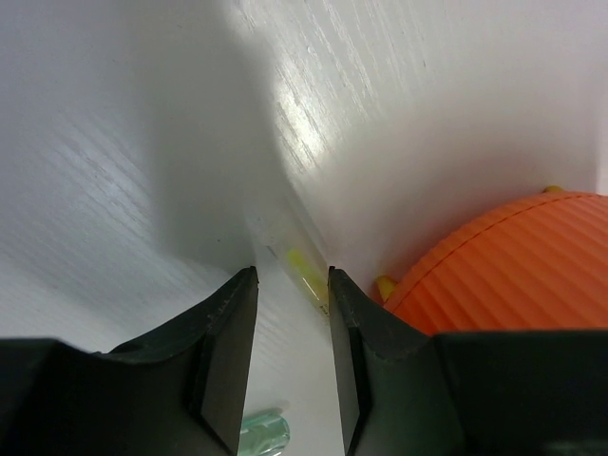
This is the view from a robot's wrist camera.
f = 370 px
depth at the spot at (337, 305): 106 mm
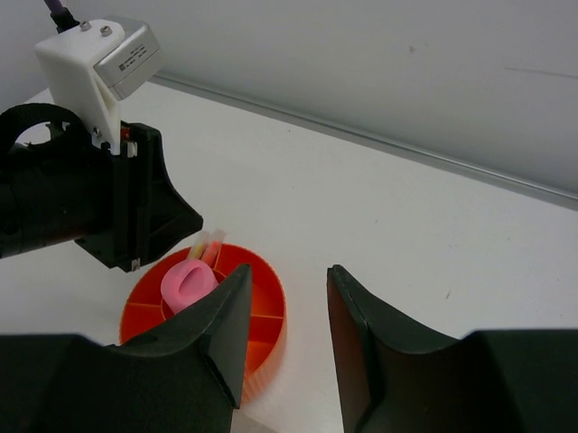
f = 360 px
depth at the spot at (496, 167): 606 mm
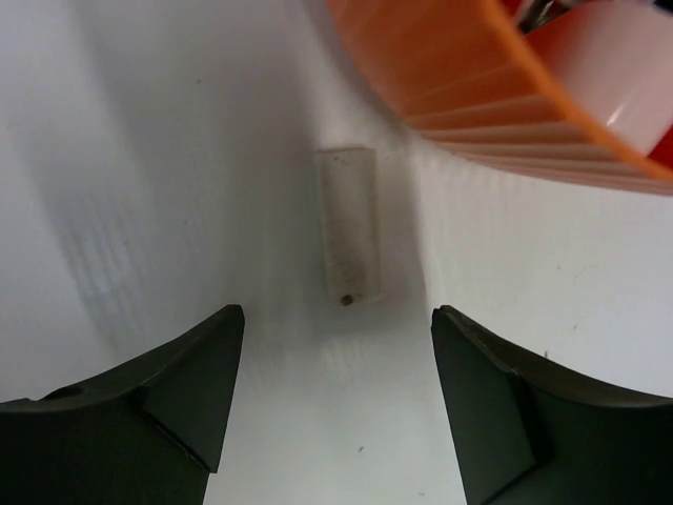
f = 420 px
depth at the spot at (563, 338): 182 mm
